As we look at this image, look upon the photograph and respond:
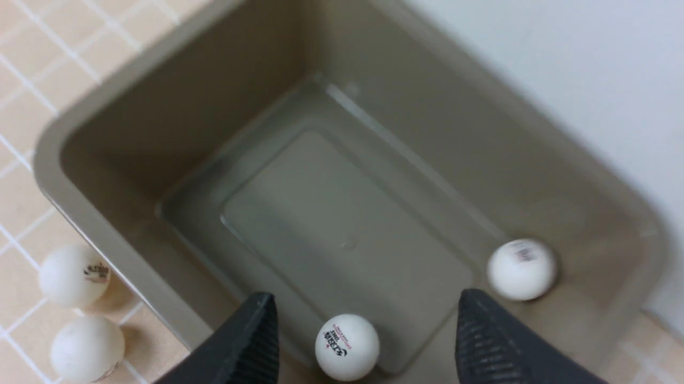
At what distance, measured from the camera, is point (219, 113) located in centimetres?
34.4

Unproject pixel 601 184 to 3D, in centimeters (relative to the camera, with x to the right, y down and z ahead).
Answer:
(14.3, -0.9, 27.9)

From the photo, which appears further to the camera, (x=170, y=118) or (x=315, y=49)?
(x=315, y=49)

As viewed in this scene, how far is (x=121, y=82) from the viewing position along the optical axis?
0.906 feet

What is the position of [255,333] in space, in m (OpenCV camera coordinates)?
(-0.019, 0.027, 0.097)

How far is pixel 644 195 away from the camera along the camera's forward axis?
280 millimetres

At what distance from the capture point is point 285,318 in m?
0.33

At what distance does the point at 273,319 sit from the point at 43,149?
21.6 centimetres

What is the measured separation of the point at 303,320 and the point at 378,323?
2.01 inches

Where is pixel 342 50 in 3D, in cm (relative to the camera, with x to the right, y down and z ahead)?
(-0.7, -11.0, 35.5)

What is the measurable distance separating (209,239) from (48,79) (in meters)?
0.18

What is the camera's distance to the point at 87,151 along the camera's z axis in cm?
27.8

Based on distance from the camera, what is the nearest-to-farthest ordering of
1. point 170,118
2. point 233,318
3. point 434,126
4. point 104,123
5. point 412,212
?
1. point 233,318
2. point 104,123
3. point 170,118
4. point 434,126
5. point 412,212

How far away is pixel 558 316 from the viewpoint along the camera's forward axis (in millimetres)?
297

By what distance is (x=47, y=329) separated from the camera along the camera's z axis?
31.5 cm

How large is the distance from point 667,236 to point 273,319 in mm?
254

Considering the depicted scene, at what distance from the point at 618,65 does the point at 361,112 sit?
0.19m

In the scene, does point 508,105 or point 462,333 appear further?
point 508,105

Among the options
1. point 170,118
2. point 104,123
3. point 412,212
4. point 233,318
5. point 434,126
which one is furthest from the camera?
point 412,212

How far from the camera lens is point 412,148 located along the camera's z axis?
371mm

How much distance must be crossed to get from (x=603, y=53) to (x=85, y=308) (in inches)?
13.46

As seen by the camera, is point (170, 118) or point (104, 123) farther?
point (170, 118)

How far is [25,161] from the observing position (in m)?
0.35
